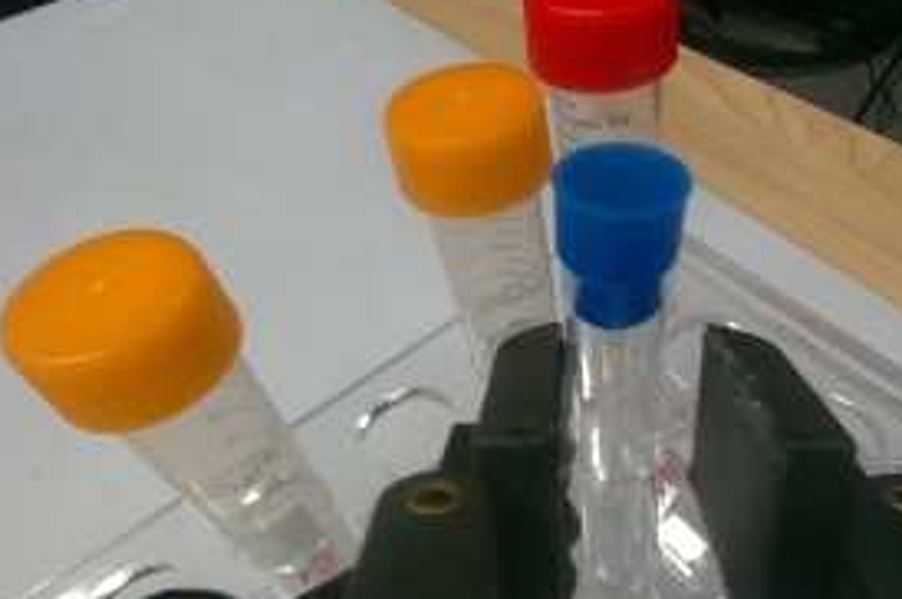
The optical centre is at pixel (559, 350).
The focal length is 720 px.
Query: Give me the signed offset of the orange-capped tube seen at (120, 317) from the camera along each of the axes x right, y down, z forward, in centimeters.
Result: -4.4, -0.3, 7.0
